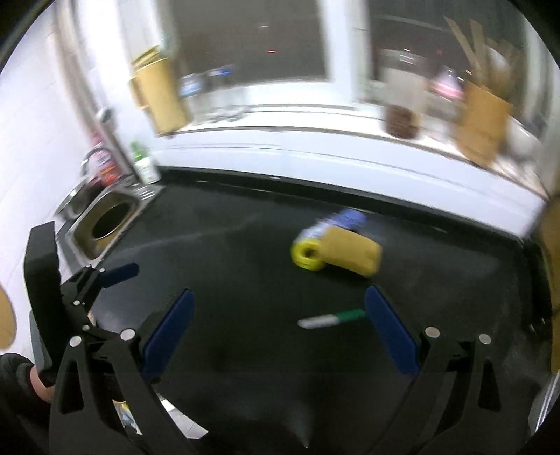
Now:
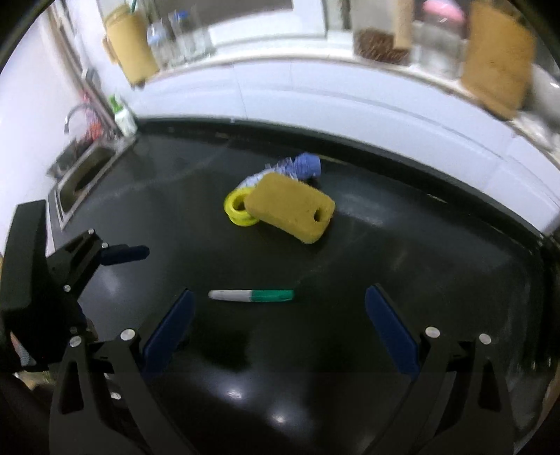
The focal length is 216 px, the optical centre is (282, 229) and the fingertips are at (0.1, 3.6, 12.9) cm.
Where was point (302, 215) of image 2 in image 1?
[361, 257]
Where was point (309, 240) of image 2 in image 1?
[369, 275]
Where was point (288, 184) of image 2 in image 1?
[347, 235]
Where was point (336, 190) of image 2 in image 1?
[375, 235]
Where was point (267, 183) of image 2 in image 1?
[331, 235]
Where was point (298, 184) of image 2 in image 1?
[353, 234]
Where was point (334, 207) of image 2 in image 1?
[382, 249]
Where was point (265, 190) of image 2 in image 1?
[331, 240]
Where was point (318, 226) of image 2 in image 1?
[374, 264]
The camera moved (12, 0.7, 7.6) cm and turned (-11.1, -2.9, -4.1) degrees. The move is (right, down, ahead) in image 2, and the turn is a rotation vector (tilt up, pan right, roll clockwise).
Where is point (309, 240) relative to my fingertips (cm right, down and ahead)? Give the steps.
In image 1: (369, 275)
Lens distortion: too large to triangulate
Depth ≈ 25.3 cm
Right of the camera = (x − centre x) × depth / focal length = (309 − 282) × 25.3 / 216 = 3.2 cm
Down from the camera = (y − centre y) × depth / focal length = (240 − 229) × 25.3 / 216 = 1.3 cm
From the fingertips = (right, down, depth) − fingertips = (3.2, 1.3, 25.3) − (0.1, 3.6, 12.9) = (3.1, -2.3, 12.4) cm
Would the fingertips close on that exact spot? no
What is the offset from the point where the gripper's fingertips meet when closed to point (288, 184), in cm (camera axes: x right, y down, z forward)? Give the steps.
In image 1: (347, 235)
Lens distortion: small
With the camera's turn undone = (347, 235) rotated by (11.1, 2.9, 4.1) degrees = (361, 198)
Parallax in x = 361 − 288 = 73 px
Pixels from centre = 361 − 282 = 79 px
Depth = (focal length × move right − pixels from centre × move ahead) / parallax = (216 × 12 − 79 × 7.6) / 73 = (2592 − 600.4) / 73 = 1991.6 / 73 = 27.3 cm
Right of the camera ≈ 0.9 cm
Down from the camera ≈ -5.8 cm
From the fingertips = (right, down, depth) − fingertips = (0.9, -5.8, 27.3) − (0.1, 3.6, 12.9) = (0.8, -9.4, 14.4) cm
Would the fingertips close on that exact spot? no
